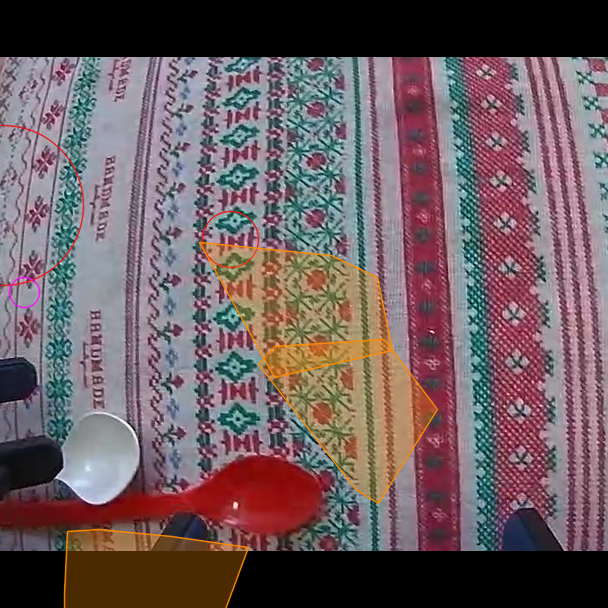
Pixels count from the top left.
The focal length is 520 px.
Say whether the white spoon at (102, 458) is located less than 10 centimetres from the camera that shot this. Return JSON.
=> {"result": false}
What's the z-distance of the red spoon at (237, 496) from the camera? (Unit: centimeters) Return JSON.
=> {"result_cm": 17.0}
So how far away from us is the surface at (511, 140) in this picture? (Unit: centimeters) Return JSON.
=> {"result_cm": 15.9}
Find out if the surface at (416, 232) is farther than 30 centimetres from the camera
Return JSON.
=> {"result": false}
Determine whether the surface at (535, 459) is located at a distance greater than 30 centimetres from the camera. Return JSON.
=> {"result": false}
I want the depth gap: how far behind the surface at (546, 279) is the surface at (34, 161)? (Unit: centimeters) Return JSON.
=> {"result_cm": 9.6}
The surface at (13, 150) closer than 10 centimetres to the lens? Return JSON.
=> {"result": false}
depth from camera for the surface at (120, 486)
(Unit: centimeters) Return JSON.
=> {"result_cm": 18.0}
